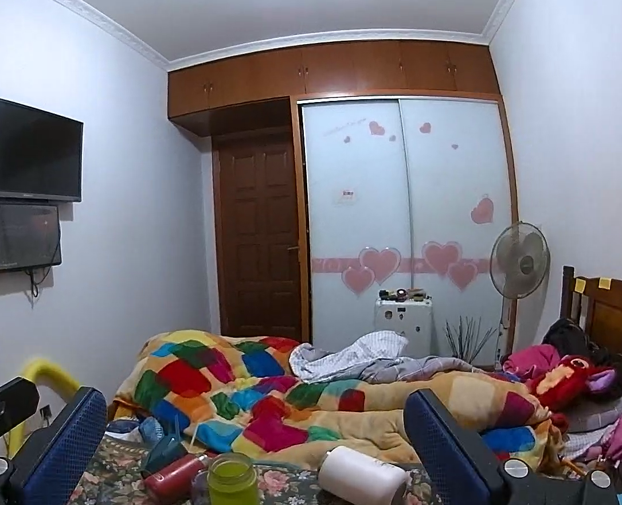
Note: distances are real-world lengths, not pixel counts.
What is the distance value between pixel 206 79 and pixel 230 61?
0.811 ft

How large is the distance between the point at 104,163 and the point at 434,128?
2.172 m

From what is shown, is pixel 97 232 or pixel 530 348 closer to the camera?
pixel 530 348

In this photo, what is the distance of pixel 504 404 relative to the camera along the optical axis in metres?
0.776

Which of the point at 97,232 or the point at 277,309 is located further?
the point at 277,309

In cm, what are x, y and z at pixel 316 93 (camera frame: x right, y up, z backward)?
(7.7, 115.4, -239.6)

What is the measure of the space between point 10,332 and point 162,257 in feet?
4.628

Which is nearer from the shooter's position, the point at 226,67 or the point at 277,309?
the point at 226,67

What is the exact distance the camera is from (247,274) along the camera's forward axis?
3198mm

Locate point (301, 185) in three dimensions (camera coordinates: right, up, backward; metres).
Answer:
(-0.057, 0.469, -2.462)

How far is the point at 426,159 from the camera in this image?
7.646 feet

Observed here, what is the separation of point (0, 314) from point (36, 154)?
0.740 metres

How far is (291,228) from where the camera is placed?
3110 mm

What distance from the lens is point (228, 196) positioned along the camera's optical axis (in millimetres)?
3198

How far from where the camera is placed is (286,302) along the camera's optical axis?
3.142 meters

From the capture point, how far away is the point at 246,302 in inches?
126.43

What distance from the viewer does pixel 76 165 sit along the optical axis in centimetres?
147.7
